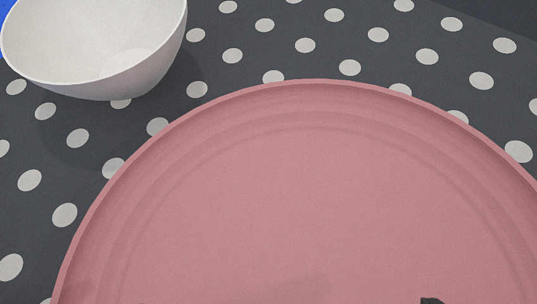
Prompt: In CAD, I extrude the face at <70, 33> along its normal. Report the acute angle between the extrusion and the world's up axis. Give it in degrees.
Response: 56

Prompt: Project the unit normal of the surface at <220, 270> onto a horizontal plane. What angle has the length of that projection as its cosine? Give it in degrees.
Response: 90

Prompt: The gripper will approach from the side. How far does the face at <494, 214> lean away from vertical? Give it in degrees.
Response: 58

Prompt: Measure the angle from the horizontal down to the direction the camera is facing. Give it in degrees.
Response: 60

